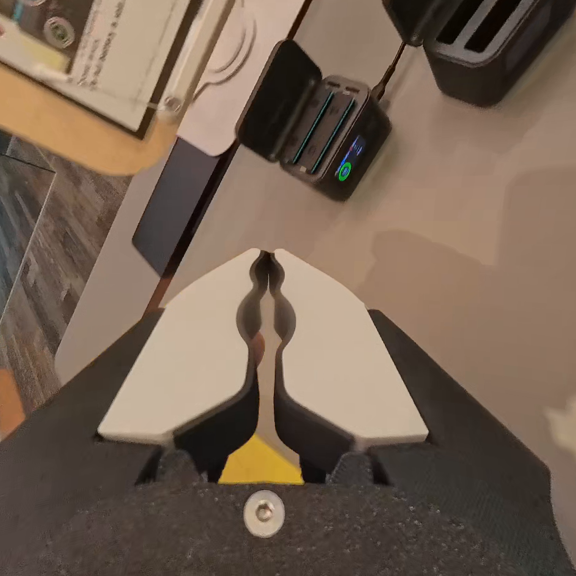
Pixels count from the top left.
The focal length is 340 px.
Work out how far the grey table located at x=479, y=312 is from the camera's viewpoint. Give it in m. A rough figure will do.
0.22 m

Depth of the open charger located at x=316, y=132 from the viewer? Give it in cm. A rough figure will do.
25 cm

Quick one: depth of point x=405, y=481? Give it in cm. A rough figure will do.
6 cm

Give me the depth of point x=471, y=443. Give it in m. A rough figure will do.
0.07 m

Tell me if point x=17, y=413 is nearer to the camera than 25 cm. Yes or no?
no

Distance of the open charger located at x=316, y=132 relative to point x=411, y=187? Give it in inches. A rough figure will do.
3 in

